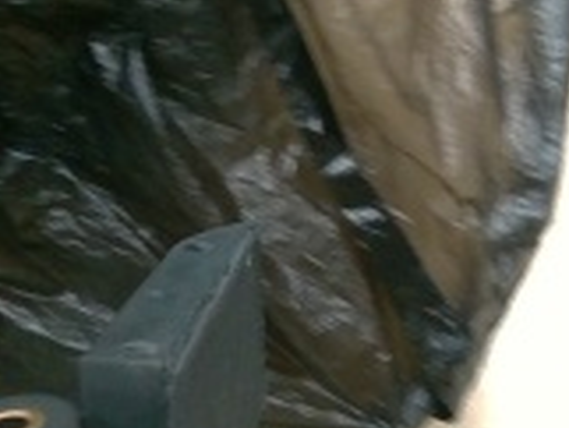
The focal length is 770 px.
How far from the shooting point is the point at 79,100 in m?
0.120

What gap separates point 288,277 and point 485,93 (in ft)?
0.151

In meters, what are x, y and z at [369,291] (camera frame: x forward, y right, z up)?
(0.126, 0.014, -0.013)

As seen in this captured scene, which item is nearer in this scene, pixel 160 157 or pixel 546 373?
pixel 160 157

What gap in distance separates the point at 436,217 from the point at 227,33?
0.143ft

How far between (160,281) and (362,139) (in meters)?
0.049

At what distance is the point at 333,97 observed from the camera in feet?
0.389

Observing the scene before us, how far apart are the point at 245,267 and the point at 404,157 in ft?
0.146

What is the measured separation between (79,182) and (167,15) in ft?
0.098

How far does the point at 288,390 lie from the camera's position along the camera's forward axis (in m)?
0.132

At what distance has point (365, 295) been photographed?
126 millimetres

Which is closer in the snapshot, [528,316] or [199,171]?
[199,171]

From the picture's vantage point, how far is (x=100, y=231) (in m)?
0.128

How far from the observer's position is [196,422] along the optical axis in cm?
7.4

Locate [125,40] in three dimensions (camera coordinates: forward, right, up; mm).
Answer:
(116, -22, 25)

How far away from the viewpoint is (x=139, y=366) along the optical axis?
67 millimetres

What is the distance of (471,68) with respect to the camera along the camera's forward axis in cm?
12.7

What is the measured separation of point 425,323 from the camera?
12.6 cm

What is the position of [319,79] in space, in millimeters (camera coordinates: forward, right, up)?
(118, 6, 20)

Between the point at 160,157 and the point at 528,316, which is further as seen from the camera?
the point at 528,316

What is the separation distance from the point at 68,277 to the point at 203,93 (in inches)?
1.48
